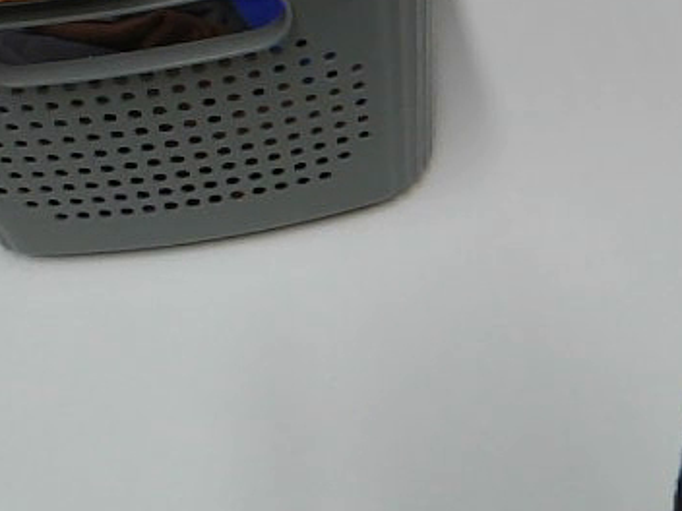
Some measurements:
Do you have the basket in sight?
yes

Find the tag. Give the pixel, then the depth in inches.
not found

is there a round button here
no

